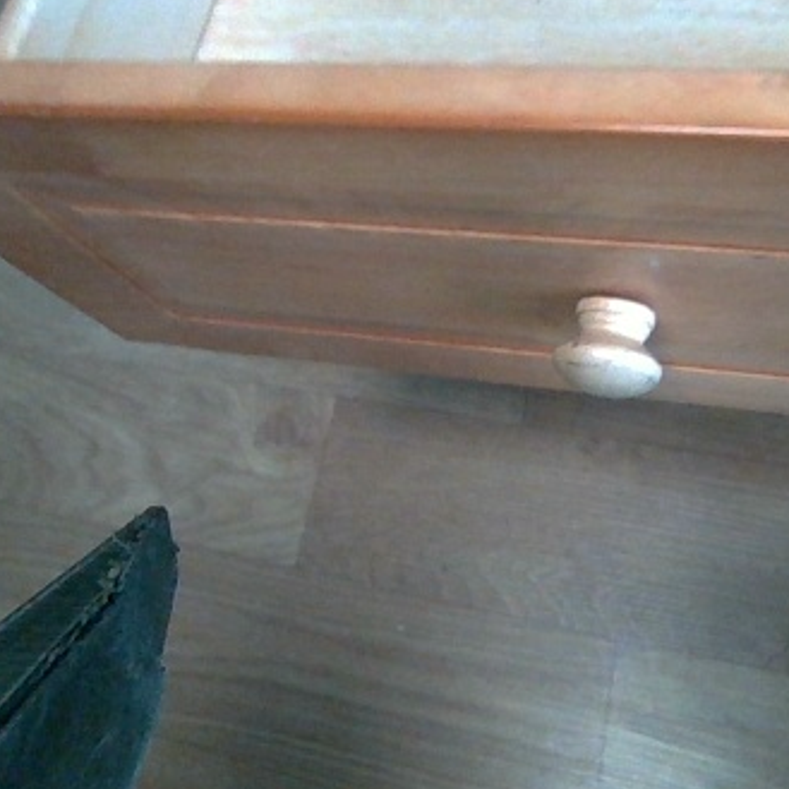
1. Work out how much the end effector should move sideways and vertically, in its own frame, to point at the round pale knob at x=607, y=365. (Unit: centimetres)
Move the gripper 2.2 centimetres to the right and 4.5 centimetres down.
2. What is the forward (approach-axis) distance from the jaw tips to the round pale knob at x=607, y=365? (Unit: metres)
Still 0.103 metres.
